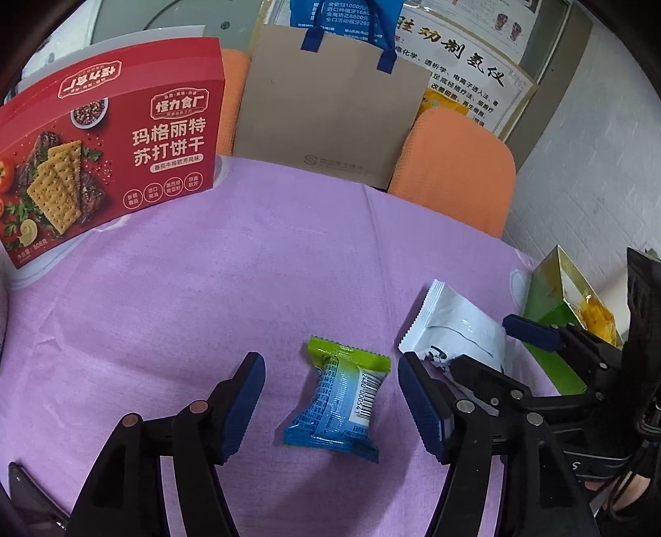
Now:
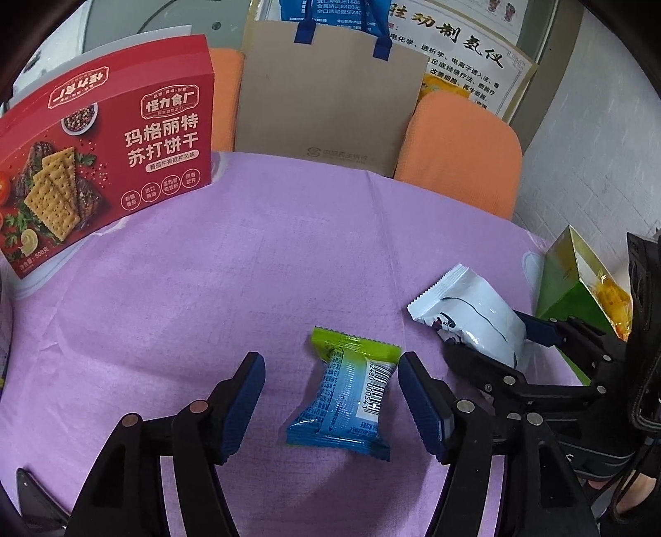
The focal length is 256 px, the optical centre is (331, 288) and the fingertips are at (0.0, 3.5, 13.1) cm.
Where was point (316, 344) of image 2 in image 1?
[312, 352]
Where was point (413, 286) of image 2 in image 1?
[404, 299]
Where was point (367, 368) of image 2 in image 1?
[360, 376]
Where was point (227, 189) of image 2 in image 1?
[228, 195]
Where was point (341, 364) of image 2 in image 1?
[336, 371]
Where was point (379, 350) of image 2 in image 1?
[371, 360]
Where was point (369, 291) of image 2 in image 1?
[362, 303]
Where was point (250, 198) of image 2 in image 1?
[251, 205]
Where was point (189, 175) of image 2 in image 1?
[192, 179]
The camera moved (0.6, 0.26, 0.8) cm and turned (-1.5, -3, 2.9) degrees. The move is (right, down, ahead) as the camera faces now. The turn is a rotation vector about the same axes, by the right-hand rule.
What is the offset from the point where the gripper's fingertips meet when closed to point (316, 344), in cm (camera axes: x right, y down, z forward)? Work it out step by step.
Match in image 1: (312, 352)
Lens distortion: small
Without the rotation = (312, 352) rotated by (1.5, 3, -2.9) degrees = (329, 345)
Shift in x = 329 - 316 = 13 px
Pixels from centre = 329 - 331 = -2 px
Depth = (focal length · move right - pixels from centre · move ahead) / shift = (256 · 0.6 - (-2) · 0.8) / 13 = (153.6 - (-1.6)) / 13 = 155.2 / 13 = 11.9 cm
Right of the camera = (x - centre x) · depth / focal length = (316 - 331) · 11.9 / 256 = -0.7 cm
Down from the camera = (y - centre y) · depth / focal length = (344 - 288) · 11.9 / 256 = 2.6 cm
From the fingertips = (right, down, depth) - fingertips = (-0.7, 2.6, 11.9) - (0.0, 3.5, 13.1) = (-0.7, -0.9, -1.2) cm
Between the fingers? maybe
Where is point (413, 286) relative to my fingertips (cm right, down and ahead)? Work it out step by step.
Match in image 1: (404, 299)
Lens distortion: small
Without the rotation = (404, 299) rotated by (1.5, 3, -2.9) degrees = (419, 288)
Shift in x = 419 - 413 = 6 px, too small to triangulate
Depth ≈ 18.1 cm
Right of the camera ≈ 6.1 cm
Down from the camera ≈ -0.2 cm
From the fingertips = (right, down, depth) - fingertips = (6.1, -0.2, 18.1) - (0.0, 3.5, 13.1) = (6.1, -3.7, 5.0) cm
Between the fingers? no
